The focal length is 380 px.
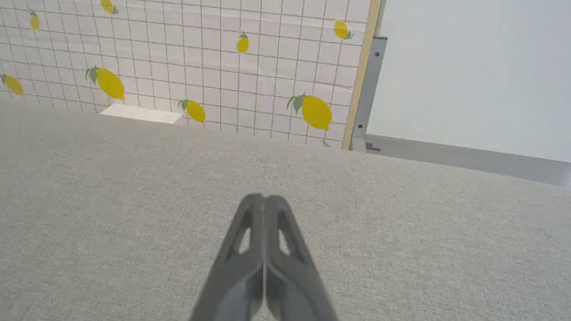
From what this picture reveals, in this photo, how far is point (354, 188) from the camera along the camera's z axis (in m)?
0.422

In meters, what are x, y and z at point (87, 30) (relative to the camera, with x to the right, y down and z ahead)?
(-0.529, -0.351, 0.973)

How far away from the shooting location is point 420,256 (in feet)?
1.116

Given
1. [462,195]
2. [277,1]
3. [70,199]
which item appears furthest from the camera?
[277,1]

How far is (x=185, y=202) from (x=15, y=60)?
1.031 meters

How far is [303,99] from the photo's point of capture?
39.08 inches

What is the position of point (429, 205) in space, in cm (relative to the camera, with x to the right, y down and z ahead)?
(15.3, 4.8, 41.4)

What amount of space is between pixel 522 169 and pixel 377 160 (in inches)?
36.14

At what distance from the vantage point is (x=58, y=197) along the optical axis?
346 millimetres

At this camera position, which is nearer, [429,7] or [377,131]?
[429,7]

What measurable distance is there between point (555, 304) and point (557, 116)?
0.991 metres

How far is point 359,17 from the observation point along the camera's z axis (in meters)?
0.879

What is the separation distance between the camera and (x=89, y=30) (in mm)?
972

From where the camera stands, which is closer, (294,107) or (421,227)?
(421,227)

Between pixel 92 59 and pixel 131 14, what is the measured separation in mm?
189

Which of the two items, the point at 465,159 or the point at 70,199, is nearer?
the point at 70,199

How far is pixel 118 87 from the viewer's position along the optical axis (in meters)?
1.046

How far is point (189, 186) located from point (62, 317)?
172mm

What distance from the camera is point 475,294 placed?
31.2 cm

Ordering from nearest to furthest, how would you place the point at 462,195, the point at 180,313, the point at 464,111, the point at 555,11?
the point at 180,313, the point at 462,195, the point at 555,11, the point at 464,111

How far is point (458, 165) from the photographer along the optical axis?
3.969ft

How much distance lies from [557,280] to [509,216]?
88mm

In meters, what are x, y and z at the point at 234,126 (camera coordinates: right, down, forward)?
(-0.140, -0.094, 1.039)
